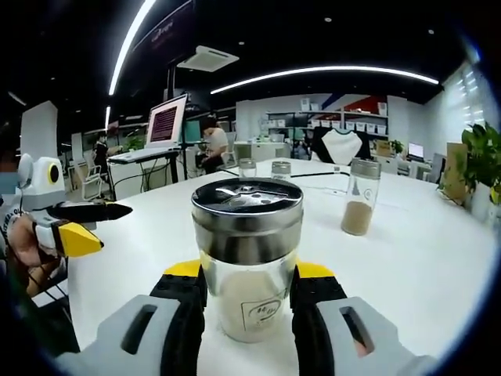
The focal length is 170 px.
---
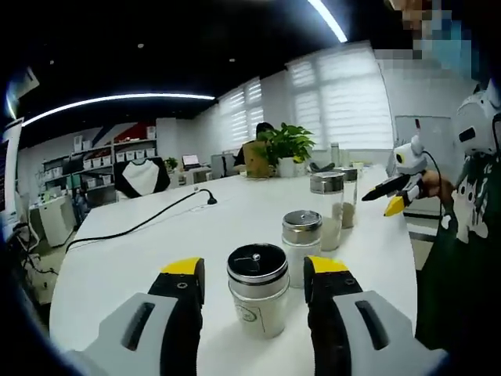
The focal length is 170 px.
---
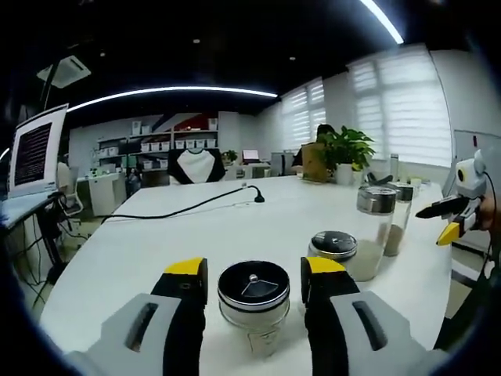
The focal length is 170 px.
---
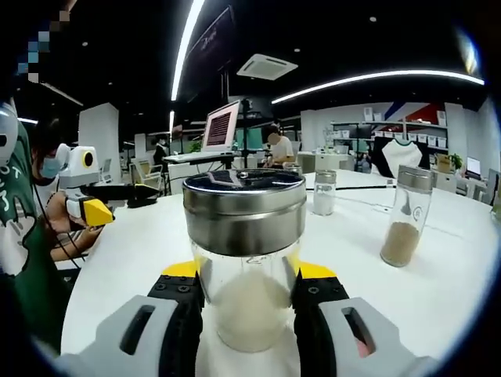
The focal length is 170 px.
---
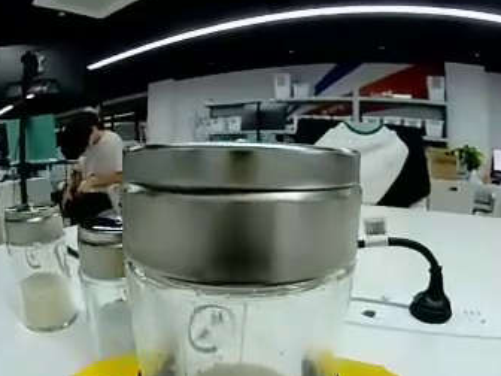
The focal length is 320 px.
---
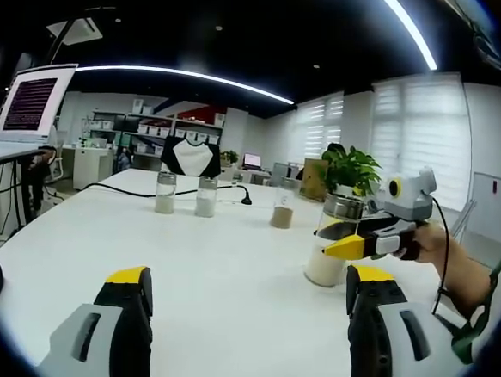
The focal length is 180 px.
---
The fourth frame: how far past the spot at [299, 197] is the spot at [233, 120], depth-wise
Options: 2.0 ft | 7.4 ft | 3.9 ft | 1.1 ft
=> 2.0 ft
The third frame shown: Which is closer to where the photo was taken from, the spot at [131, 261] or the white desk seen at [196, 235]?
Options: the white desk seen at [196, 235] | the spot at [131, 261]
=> the spot at [131, 261]
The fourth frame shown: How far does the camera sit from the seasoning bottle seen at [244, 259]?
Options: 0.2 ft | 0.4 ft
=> 0.2 ft
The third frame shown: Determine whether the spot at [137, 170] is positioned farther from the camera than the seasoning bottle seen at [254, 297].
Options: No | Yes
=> Yes
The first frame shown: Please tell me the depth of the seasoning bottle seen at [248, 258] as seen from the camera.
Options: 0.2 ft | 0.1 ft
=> 0.2 ft
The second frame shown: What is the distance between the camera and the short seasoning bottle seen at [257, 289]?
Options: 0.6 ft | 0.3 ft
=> 0.3 ft
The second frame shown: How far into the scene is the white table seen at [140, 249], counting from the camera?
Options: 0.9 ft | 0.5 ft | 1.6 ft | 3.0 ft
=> 0.9 ft
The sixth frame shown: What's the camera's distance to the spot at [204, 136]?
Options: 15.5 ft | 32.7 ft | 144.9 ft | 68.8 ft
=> 15.5 ft
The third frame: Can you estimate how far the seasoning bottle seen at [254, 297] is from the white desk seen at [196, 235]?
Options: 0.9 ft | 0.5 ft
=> 0.9 ft
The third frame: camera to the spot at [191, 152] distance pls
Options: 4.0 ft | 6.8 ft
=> 4.0 ft
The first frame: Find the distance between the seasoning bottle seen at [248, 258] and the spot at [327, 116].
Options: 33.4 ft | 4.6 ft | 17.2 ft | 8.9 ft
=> 17.2 ft
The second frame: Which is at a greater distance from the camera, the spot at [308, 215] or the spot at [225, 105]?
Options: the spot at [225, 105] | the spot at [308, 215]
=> the spot at [225, 105]
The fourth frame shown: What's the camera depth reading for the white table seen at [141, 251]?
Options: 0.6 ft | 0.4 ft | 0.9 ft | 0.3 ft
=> 0.6 ft
